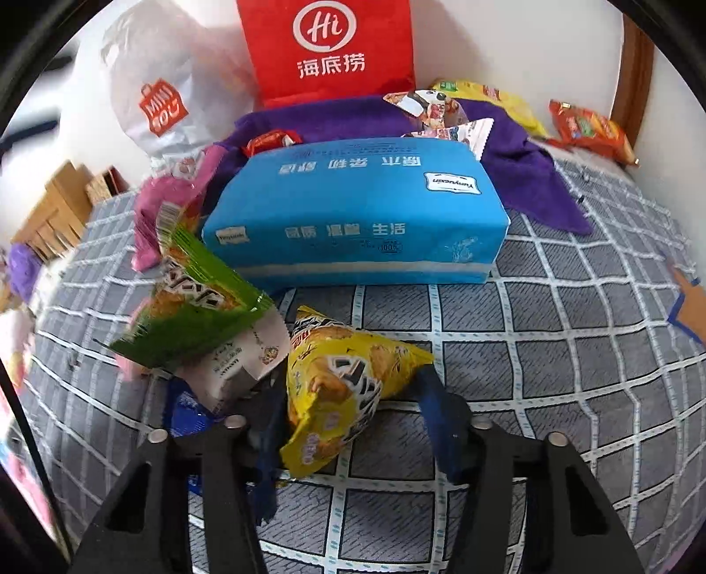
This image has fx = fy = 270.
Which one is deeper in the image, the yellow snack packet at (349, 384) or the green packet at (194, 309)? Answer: The green packet sits farther back.
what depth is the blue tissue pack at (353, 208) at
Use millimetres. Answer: About 116 millimetres from the camera.
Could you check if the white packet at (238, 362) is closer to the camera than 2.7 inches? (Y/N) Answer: N
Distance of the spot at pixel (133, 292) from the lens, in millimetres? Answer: 181 millimetres from the camera.
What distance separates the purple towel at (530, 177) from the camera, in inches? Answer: Estimated at 6.4 inches.
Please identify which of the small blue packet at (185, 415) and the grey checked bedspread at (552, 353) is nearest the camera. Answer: The small blue packet is nearer the lens.
